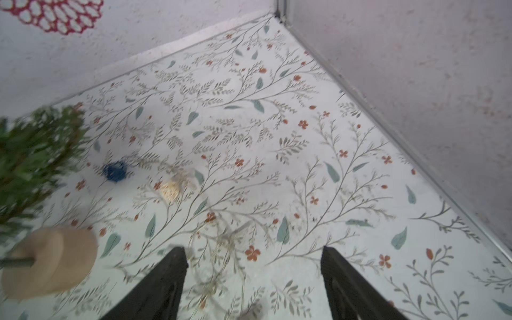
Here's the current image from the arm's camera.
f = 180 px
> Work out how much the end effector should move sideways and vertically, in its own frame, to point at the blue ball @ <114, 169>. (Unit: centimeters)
Left: 23.5 cm / down: 6.3 cm
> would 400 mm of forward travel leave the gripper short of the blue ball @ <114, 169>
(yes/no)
No
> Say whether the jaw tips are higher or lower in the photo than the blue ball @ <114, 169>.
Lower
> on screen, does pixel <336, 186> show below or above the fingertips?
Above
